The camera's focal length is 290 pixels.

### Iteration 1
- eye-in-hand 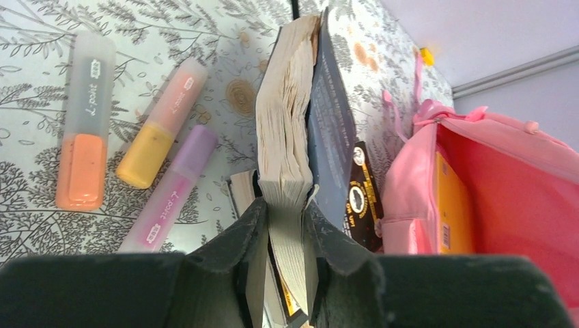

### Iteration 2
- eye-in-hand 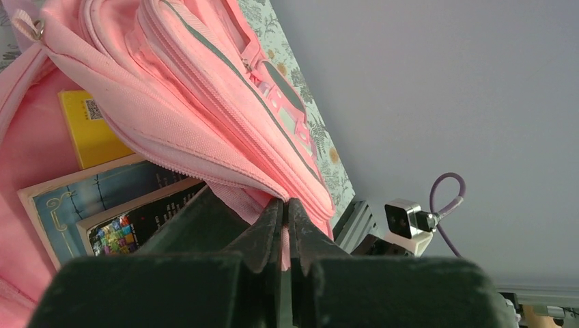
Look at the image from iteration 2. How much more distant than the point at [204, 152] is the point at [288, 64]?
That's about 51.8 centimetres.

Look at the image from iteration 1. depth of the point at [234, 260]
Somewhere near 7.2 centimetres.

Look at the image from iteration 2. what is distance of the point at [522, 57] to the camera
I'd say 51.0 centimetres.

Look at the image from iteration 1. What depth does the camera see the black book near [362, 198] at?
34.2 centimetres, roughly.

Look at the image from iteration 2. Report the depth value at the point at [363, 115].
Roughly 69.6 centimetres.

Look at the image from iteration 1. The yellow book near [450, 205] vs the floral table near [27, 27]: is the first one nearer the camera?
Nope.

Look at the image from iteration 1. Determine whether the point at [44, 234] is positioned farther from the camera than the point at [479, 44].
Nope.

